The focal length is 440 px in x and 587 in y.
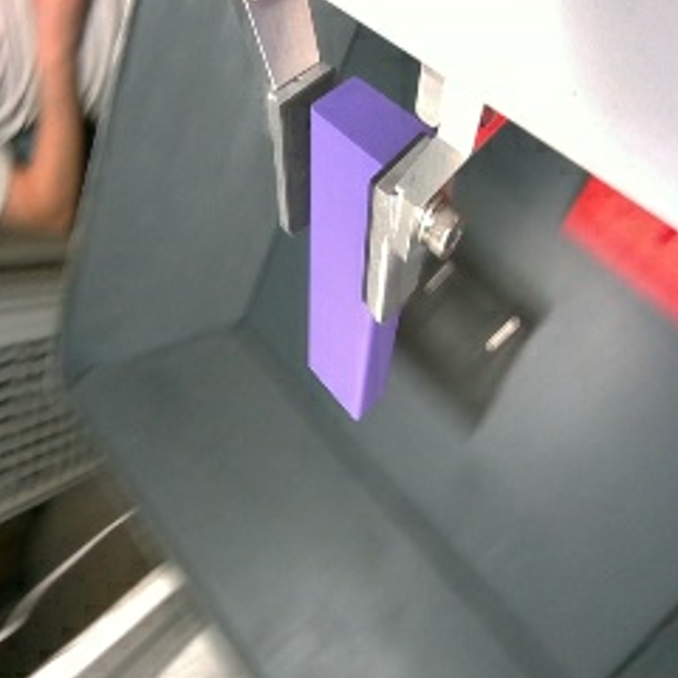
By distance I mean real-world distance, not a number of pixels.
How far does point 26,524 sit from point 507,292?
4.21 m

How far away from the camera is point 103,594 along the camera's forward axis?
2.80 metres

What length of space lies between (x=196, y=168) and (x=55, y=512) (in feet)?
11.41

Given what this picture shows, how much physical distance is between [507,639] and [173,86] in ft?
1.84

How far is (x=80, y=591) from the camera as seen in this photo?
291.7 cm

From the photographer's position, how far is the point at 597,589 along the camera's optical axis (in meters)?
0.43

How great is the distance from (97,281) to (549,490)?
54.0 cm

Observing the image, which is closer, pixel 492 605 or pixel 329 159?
pixel 329 159

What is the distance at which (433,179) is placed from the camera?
102mm

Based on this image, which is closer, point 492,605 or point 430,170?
point 430,170

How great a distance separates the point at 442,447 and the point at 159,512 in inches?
12.95

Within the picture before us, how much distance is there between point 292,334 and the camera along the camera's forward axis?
56.1cm

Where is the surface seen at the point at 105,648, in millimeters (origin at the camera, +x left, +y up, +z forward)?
(244, -243, 452)

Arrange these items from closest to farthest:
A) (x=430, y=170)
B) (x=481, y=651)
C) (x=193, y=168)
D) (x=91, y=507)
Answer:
(x=430, y=170)
(x=481, y=651)
(x=193, y=168)
(x=91, y=507)

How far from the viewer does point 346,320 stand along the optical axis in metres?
0.16

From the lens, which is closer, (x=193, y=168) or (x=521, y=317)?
(x=521, y=317)

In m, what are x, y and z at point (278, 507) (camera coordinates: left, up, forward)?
(0.071, -0.146, 0.510)

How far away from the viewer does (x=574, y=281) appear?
41.1 centimetres

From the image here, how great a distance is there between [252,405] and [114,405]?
7.02 inches

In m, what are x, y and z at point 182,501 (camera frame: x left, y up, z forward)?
(0.184, -0.143, 0.512)

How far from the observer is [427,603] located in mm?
474

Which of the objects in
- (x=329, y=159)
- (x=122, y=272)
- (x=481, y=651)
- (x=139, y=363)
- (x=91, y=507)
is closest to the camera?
(x=329, y=159)

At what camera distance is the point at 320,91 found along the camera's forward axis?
13.7cm
